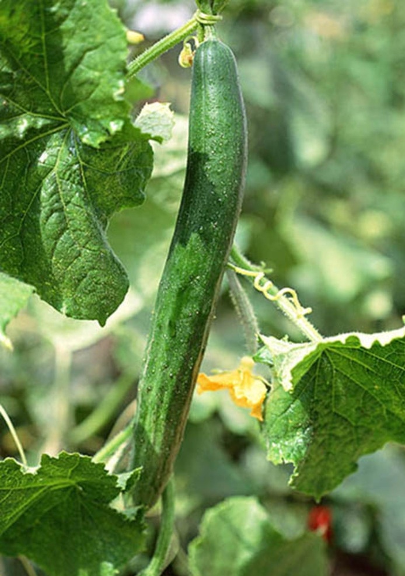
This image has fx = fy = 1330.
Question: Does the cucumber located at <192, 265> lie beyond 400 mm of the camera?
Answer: yes

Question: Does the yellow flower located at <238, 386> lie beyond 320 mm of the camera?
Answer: yes

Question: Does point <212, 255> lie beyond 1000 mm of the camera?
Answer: no

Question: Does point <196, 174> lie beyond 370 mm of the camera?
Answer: yes

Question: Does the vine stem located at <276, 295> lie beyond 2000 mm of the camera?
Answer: no

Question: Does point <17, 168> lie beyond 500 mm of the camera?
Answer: yes

